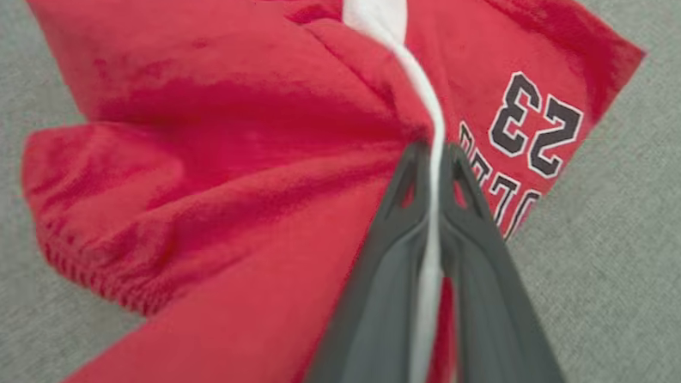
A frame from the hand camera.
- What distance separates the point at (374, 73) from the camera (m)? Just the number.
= 0.122
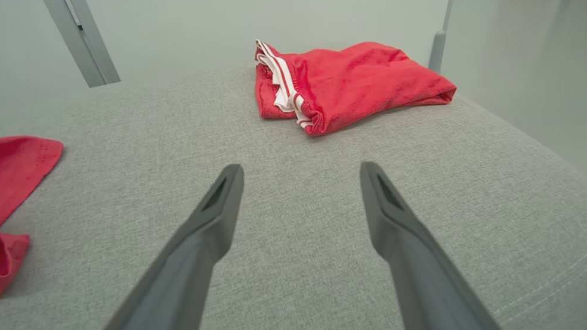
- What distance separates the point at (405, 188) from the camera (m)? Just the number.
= 0.239
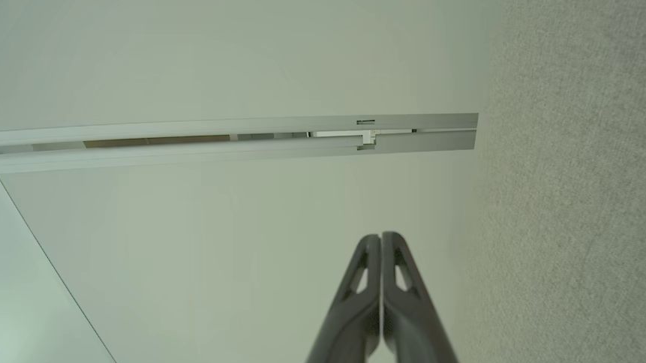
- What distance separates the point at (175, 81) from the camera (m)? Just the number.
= 0.732
